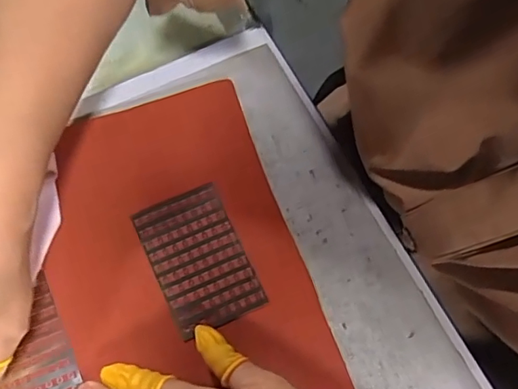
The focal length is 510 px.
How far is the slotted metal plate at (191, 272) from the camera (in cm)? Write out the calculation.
Opposite edges: (171, 197), (226, 325)
True size ≈ 8.6 cm
Apparent size = √((226 - 171)² + (325 - 197)²) = 139 px
Depth = focal length × true size / apparent size = 510 × 8.6 / 139 = 31.6 cm
